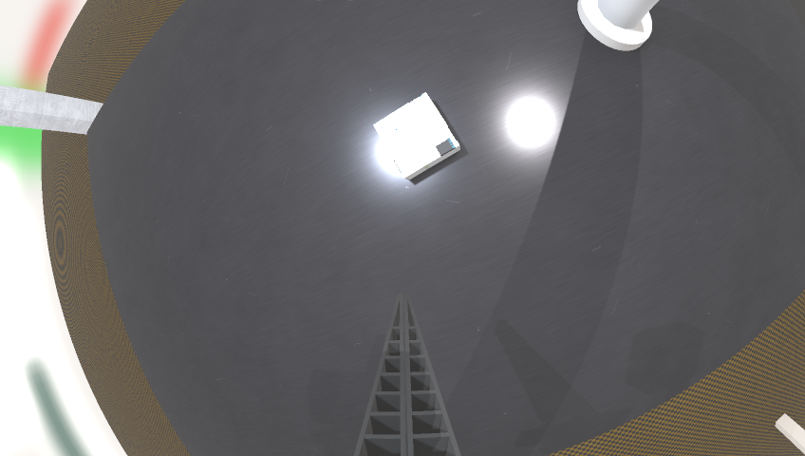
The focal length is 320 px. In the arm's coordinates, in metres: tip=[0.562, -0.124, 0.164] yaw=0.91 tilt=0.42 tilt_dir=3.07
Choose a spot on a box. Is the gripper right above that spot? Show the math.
Box: pixel (417, 137)
Spot straight below the gripper: (439, 256)
Offset right in the picture ≈ -0.016 m
Offset up in the picture ≈ 0.115 m
Picture right, in the arm's axes = (cos(yaw), sin(yaw)) = (cos(0.91), sin(0.91)) = (0.614, 0.790)
Picture up, in the arm's axes = (-sin(yaw), cos(yaw)) = (-0.790, 0.614)
Move = offset right · picture right + offset up · picture up = -0.016 · (0.614, 0.790) + 0.115 · (-0.790, 0.614) = (-0.101, 0.058) m
Target = tip + move = (0.562, -0.124) + (-0.101, 0.058) = (0.461, -0.066) m
Distance to move = √((-0.101)² + 0.058²) = 0.116 m
Lined up (within 0.02 m)? 0.116 ≥ 0.02, so no
